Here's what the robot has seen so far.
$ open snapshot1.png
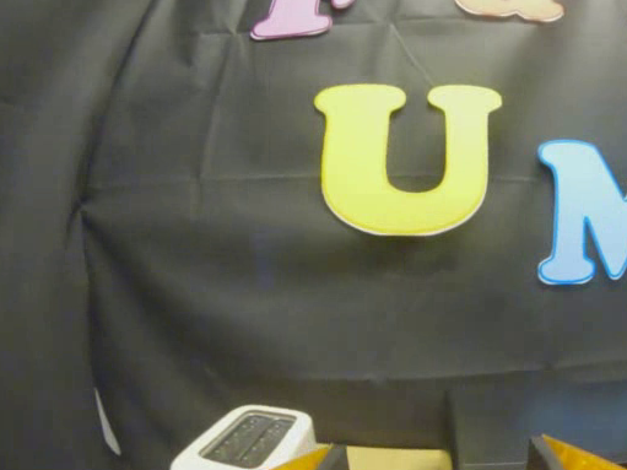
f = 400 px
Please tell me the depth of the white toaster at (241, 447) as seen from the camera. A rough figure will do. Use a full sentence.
Looking through the camera, the white toaster at (241, 447) is about 42 centimeters away.
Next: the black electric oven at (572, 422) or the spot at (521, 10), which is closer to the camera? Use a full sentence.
Looking at the black electric oven at (572, 422) and the spot at (521, 10), the camera sits closer to the black electric oven at (572, 422).
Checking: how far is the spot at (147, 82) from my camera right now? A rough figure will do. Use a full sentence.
Seen from the camera, the spot at (147, 82) lies at a depth of 78 centimeters.
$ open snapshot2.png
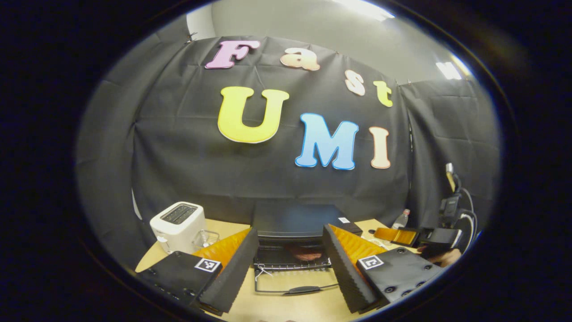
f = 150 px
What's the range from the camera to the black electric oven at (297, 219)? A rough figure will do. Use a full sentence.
Measured from the camera, the black electric oven at (297, 219) is 44 centimeters away.
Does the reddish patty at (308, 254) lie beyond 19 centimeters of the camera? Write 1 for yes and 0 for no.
1
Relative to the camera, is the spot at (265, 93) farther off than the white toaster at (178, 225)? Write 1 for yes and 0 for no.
1
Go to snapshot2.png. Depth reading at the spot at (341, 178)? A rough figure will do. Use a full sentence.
From the lens, the spot at (341, 178) is about 75 centimeters away.
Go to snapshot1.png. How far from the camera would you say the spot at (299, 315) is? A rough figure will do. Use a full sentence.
The camera's distance to the spot at (299, 315) comes out to 68 centimeters.
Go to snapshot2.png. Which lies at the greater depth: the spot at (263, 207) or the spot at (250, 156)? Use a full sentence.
Ranking the spot at (263, 207) and the spot at (250, 156) by depth, the farther comes out as the spot at (250, 156).
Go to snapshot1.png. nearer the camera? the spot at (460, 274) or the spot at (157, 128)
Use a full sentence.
Comparing the spot at (460, 274) with the spot at (157, 128), the nearer to the camera is the spot at (460, 274).
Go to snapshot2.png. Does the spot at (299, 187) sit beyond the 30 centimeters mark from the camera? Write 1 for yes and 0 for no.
1
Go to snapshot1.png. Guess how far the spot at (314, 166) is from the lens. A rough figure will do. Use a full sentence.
The depth of the spot at (314, 166) is 70 centimeters.
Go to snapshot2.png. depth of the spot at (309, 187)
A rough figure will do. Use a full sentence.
Looking through the camera, the spot at (309, 187) is about 71 centimeters away.
